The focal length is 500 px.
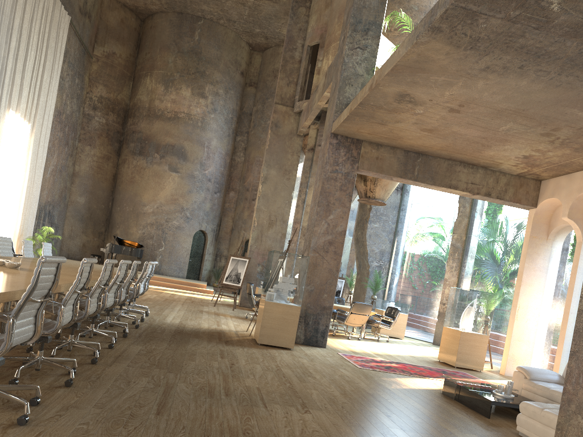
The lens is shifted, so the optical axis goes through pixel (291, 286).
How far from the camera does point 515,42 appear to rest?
197 inches

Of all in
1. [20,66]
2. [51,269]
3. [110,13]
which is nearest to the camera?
[51,269]

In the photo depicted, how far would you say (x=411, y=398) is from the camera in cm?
588

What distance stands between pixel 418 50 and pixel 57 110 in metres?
16.3

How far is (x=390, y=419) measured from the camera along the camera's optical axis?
15.5ft

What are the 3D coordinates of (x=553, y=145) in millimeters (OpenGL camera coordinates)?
(4019, 2155, -7687)

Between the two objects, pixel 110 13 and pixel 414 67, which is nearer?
pixel 414 67

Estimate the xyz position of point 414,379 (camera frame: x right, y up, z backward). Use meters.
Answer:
(1.79, -1.37, -7.31)

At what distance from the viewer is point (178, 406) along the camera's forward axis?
3921 mm

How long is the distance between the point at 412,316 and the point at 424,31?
28817 millimetres

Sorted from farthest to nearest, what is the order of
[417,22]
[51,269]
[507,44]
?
1. [417,22]
2. [507,44]
3. [51,269]

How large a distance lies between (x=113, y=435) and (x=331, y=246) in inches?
255

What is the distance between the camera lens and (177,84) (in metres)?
21.5

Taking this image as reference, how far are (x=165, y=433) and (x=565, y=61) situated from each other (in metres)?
5.28

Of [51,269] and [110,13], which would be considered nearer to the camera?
[51,269]

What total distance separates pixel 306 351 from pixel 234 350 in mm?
1585

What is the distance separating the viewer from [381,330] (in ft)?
45.8

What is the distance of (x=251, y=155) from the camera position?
23329 mm

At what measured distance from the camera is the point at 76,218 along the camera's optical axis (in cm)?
2144

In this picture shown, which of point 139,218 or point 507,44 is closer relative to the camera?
point 507,44

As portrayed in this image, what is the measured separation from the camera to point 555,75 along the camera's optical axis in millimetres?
5505

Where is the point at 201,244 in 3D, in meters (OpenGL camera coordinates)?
(-4.10, 1.88, -22.89)

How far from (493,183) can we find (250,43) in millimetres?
17479
